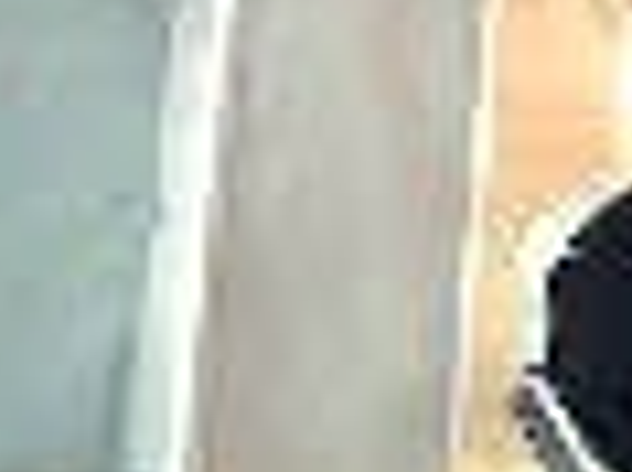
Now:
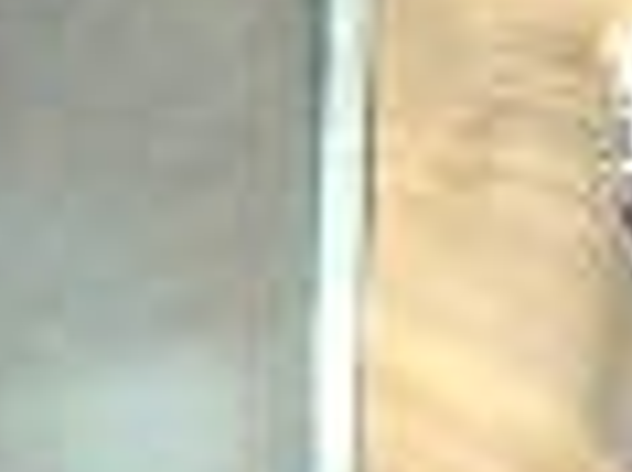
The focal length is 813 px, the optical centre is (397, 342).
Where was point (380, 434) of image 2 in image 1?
[500, 134]
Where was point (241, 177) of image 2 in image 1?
[466, 5]
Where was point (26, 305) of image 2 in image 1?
out of view
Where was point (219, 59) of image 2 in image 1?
out of view
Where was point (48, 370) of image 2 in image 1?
[419, 19]
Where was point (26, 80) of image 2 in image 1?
out of view
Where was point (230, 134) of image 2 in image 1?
out of view
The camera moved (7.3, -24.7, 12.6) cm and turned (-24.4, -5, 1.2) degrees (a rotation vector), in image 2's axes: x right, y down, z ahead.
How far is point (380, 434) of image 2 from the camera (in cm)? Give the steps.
Match in image 1: (500, 134)
Lens distortion: small
Corrected for the turn = (500, 134) rotated by (24.4, 5, -1.2) degrees = (599, -323)
Parallax in y = -323 - 434 = -757 px
Pixels from centre = -323 - 342 = -665 px
Depth = (focal length · move down - pixels from centre · move ahead) / parallax = (813 · (-24.7) - (-665) · 12.6) / (-757) = (-20081.1 - (-8379)) / (-757) = -11702.1 / (-757) = 15.5 cm
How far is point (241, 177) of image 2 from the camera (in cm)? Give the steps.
Match in image 1: (466, 5)
Lens distortion: too large to triangulate
Depth by eye ≈ 11.6 cm
